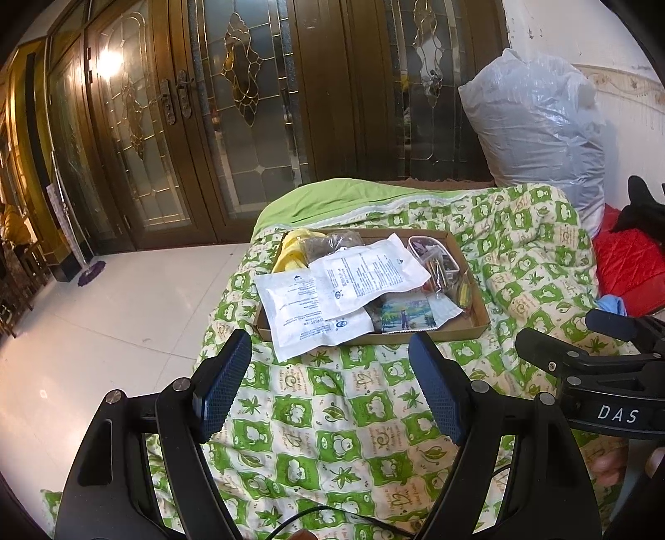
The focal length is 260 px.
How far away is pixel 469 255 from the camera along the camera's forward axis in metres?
0.424

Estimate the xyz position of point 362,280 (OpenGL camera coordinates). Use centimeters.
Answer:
(4.5, -1.1, -32.9)

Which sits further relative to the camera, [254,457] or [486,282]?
[486,282]

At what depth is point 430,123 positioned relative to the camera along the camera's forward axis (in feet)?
3.039

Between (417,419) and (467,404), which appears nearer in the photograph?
(467,404)

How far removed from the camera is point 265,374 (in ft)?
0.956

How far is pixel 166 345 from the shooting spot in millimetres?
905

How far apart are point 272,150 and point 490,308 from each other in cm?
111.7

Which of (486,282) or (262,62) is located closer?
(486,282)

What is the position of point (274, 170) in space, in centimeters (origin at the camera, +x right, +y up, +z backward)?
(-26.2, 49.7, -117.6)

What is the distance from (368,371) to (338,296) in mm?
102

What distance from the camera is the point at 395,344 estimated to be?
319 millimetres

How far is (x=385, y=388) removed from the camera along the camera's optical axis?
271 millimetres

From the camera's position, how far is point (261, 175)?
3.930 ft

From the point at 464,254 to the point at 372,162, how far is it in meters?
0.809

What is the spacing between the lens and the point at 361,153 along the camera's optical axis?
106.2 cm

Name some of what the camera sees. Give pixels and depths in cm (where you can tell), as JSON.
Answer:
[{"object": "shallow cardboard tray", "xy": [477, 328], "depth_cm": 28.6}, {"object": "picture packet", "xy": [405, 318], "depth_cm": 30.2}, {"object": "large grey plastic sack", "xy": [535, 133]}]

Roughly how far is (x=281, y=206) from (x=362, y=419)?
1.600 feet
